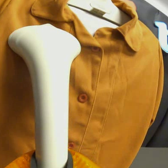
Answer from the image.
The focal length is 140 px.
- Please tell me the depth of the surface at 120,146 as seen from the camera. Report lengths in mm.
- roughly 253 mm
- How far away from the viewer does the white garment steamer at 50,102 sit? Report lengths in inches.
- roughly 4.3 in
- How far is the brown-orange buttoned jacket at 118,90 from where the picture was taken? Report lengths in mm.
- roughly 253 mm
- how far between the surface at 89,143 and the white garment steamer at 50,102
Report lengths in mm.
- roughly 163 mm
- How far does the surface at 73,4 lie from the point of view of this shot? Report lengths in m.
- roughly 0.244 m
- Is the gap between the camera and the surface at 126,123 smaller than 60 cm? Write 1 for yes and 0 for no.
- 1
